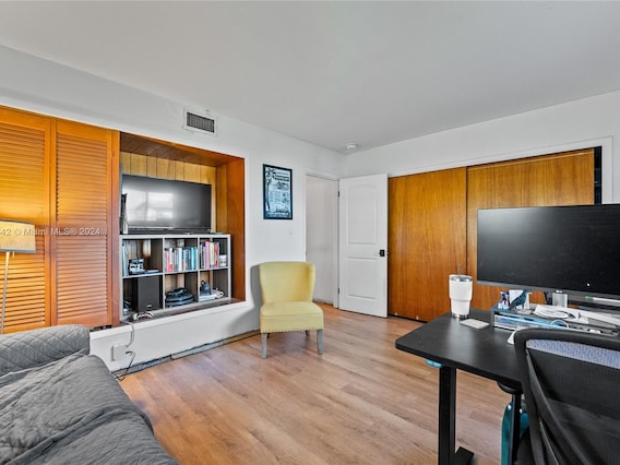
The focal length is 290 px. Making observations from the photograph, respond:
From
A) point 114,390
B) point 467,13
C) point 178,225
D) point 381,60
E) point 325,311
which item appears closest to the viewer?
point 114,390

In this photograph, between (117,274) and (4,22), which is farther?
(117,274)

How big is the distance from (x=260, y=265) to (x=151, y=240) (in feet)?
3.82

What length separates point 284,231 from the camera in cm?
373

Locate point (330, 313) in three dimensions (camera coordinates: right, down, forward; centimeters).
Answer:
(30, 122, 428)

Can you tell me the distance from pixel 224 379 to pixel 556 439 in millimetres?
2193

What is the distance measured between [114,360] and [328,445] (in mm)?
1932

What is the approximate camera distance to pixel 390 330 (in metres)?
3.51

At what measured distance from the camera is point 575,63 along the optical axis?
2165mm

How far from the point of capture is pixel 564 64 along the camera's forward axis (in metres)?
2.18

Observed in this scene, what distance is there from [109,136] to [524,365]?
305cm

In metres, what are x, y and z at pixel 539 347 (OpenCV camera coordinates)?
(0.60, 0.30, 0.75)

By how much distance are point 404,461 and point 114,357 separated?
2.34 m

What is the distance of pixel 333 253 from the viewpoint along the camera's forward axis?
4699 mm

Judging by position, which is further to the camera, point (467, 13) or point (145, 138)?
point (145, 138)

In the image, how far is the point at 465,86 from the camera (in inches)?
98.4

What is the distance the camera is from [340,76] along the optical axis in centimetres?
234

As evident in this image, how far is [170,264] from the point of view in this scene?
2.91 meters

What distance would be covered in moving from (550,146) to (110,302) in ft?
14.5

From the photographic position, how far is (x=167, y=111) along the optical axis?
2732mm

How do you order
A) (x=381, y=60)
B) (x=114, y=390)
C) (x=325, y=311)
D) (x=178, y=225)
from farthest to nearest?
(x=325, y=311) → (x=178, y=225) → (x=381, y=60) → (x=114, y=390)

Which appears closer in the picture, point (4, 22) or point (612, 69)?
point (4, 22)

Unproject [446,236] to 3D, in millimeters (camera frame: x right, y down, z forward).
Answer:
(1732, 48, 3622)
